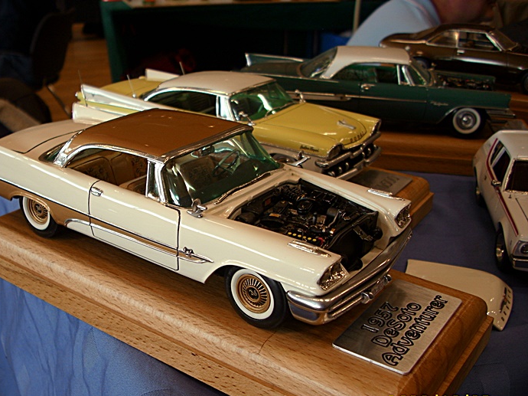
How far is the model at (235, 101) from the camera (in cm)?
42.1
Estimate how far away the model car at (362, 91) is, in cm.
49.5
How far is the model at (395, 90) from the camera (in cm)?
49.5
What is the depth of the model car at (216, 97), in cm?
42.1
